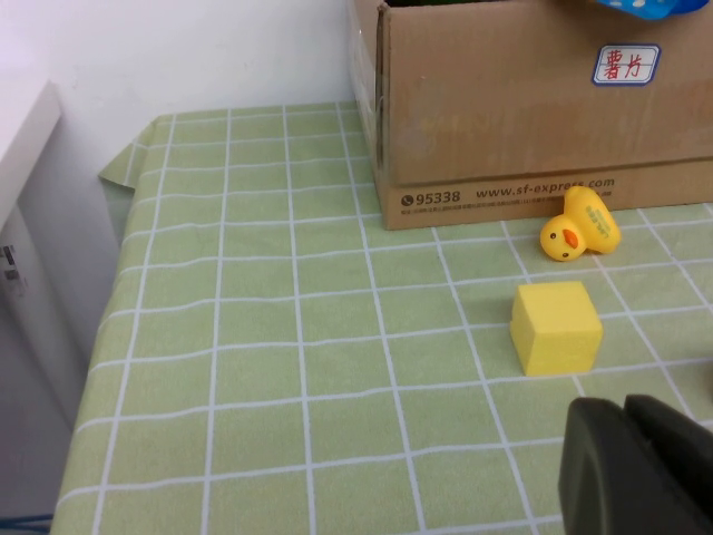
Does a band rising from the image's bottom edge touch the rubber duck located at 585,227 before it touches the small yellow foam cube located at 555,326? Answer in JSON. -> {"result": "no"}
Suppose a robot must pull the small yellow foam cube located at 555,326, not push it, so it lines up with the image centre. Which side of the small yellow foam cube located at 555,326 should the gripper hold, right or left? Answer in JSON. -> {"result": "left"}
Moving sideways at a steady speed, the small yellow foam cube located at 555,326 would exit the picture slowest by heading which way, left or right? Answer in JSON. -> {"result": "left"}
